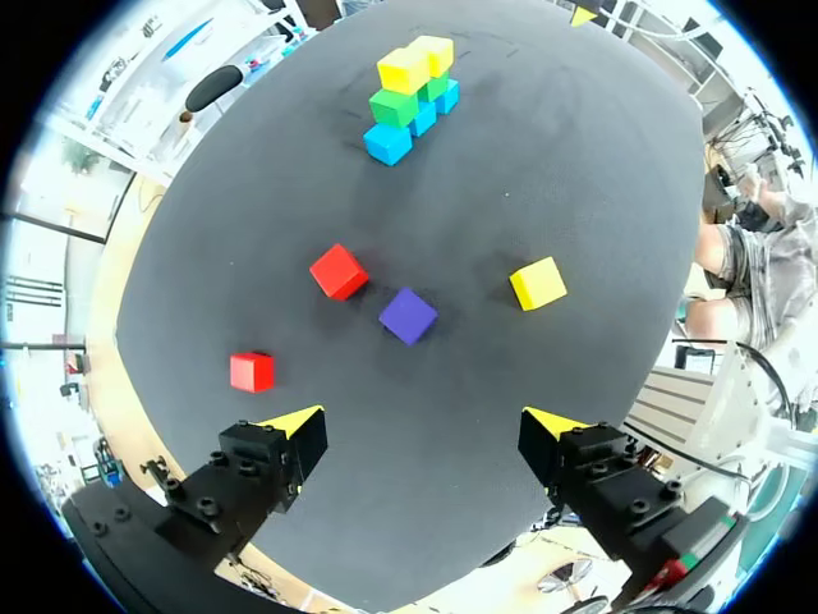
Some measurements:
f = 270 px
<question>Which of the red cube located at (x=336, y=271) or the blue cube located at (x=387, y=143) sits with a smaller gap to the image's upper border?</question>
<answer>the blue cube</answer>
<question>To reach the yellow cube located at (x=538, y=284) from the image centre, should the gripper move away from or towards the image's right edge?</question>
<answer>towards</answer>
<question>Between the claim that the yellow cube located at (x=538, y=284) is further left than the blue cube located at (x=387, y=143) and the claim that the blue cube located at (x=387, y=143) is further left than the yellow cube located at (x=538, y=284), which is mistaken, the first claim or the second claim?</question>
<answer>the first claim</answer>
